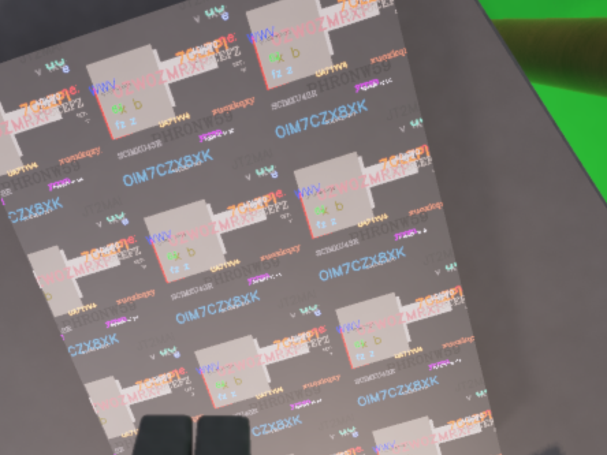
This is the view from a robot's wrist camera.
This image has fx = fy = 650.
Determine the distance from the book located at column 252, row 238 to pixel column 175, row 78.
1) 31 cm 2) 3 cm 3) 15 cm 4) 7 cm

4) 7 cm

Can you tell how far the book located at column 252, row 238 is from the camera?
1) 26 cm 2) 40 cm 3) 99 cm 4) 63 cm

1) 26 cm

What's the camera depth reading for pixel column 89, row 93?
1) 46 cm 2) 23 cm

2) 23 cm

